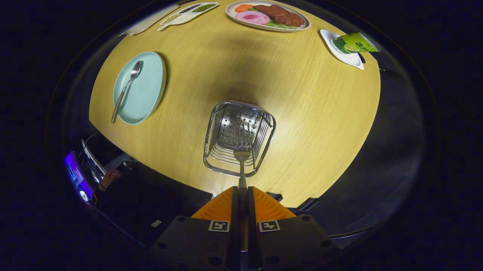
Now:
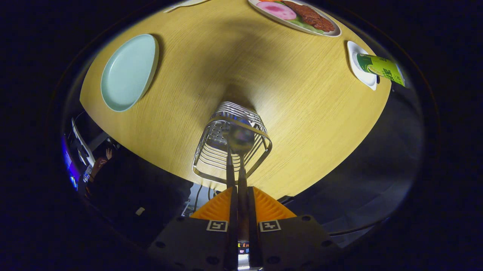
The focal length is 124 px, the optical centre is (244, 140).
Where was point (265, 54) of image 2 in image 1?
[254, 57]
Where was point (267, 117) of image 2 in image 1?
[271, 111]
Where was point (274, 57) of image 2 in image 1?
[263, 58]
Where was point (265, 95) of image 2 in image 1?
[264, 91]
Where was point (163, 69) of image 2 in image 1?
[171, 83]
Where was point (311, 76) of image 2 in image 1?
[300, 68]
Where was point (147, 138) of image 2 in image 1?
[162, 149]
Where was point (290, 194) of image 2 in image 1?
[314, 195]
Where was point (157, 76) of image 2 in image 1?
[167, 89]
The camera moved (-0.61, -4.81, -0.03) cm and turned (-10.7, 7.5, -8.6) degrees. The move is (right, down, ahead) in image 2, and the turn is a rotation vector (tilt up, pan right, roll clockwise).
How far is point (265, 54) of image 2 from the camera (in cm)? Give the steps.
Same point in image 1: (254, 57)
Lens distortion: too large to triangulate
Depth ≈ 14.8 cm
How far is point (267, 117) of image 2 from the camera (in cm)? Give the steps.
Same point in image 1: (271, 111)
Lens distortion: too large to triangulate
Depth ≈ 21.2 cm
